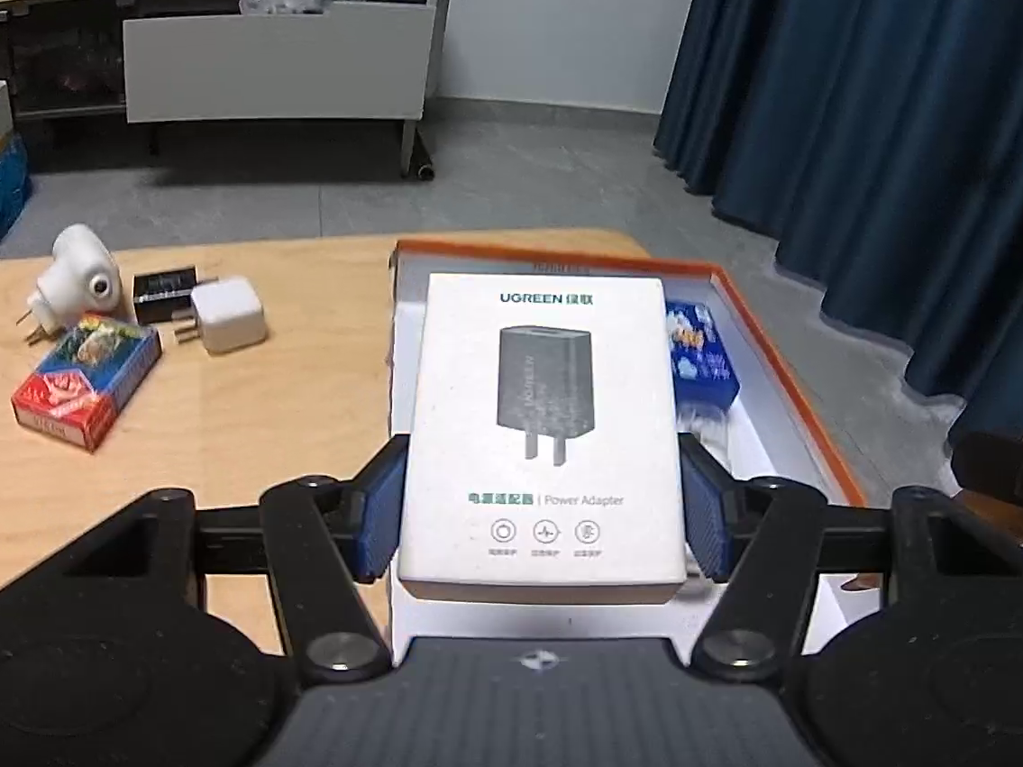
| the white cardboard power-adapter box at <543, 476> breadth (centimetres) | 5.7 |
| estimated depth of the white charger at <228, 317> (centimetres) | 37.9 |
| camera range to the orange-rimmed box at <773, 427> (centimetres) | 39.5 |
